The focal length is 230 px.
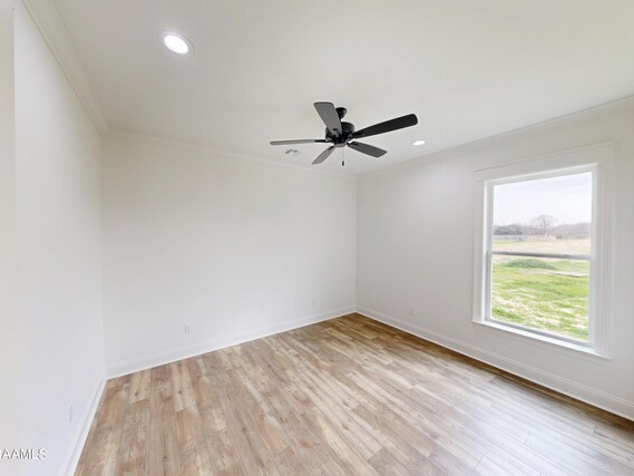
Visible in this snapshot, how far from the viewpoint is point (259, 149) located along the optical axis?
2.97 meters

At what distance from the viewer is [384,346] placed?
3.13 meters

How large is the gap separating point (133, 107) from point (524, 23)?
9.02ft

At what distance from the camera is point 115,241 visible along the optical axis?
2297 millimetres

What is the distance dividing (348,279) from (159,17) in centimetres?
400

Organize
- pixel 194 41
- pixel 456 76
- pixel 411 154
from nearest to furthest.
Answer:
pixel 194 41
pixel 456 76
pixel 411 154

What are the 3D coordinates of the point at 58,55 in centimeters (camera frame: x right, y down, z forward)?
(-151, -106, 126)

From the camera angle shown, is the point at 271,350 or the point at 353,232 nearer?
the point at 271,350

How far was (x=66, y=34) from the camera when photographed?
1191mm

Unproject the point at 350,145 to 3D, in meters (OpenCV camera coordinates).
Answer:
(0.29, -0.86, 2.19)

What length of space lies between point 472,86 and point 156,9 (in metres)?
2.05

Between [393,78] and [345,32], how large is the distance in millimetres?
551

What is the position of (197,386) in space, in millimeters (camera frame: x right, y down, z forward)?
(-1178, 1446, 2204)

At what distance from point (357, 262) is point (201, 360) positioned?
2.95 m

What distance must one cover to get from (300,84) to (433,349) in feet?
10.9

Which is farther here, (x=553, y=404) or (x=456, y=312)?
(x=456, y=312)

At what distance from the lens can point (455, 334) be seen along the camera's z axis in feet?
10.1

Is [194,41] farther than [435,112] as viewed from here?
No

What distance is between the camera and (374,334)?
137 inches

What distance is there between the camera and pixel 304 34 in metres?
1.28

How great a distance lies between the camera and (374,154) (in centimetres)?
241

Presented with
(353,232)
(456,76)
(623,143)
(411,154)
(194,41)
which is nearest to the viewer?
(194,41)

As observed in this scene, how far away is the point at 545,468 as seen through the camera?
61.9 inches
